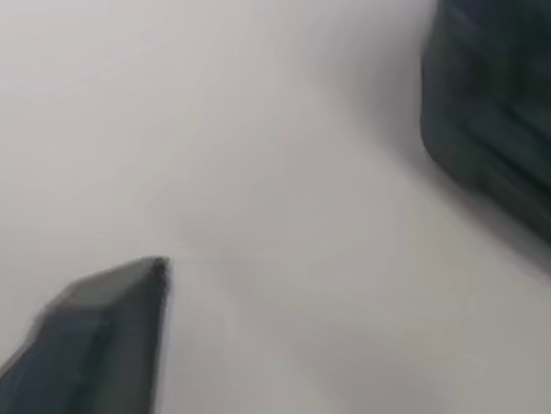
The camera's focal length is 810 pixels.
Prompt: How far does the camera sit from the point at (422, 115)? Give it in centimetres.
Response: The point at (422, 115) sits about 19.3 cm away.

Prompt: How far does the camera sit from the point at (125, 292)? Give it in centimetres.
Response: The point at (125, 292) sits about 8.4 cm away.

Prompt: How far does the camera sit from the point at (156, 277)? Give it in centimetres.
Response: The point at (156, 277) sits about 9.6 cm away.

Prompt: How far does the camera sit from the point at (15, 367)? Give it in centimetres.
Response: The point at (15, 367) sits about 7.1 cm away.

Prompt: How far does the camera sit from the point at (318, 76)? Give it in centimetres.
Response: The point at (318, 76) sits about 20.0 cm away.

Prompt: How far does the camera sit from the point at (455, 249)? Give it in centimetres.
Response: The point at (455, 249) sits about 18.2 cm away.

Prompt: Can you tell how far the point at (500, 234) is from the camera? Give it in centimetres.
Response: Maybe 18.5 cm.

